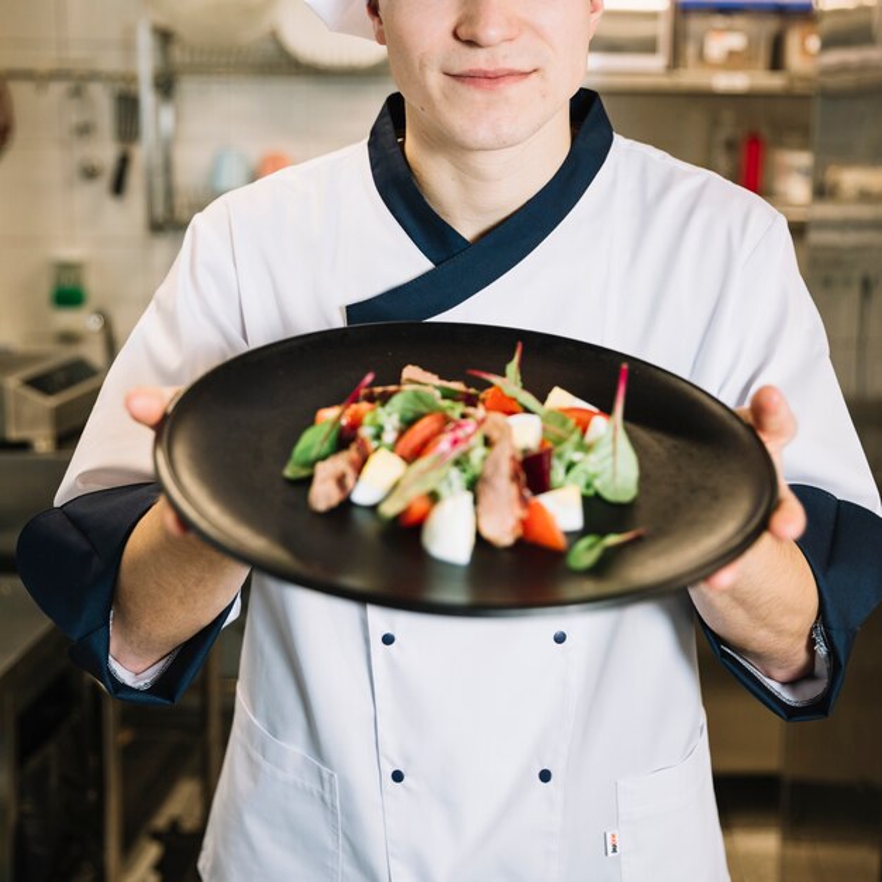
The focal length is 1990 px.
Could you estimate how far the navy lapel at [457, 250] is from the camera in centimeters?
122 cm.
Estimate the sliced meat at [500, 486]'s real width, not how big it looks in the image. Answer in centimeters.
2 cm.
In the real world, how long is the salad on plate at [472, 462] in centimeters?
17 cm.
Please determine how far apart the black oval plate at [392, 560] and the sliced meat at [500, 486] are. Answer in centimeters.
7 cm.
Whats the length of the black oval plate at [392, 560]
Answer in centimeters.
31 cm.
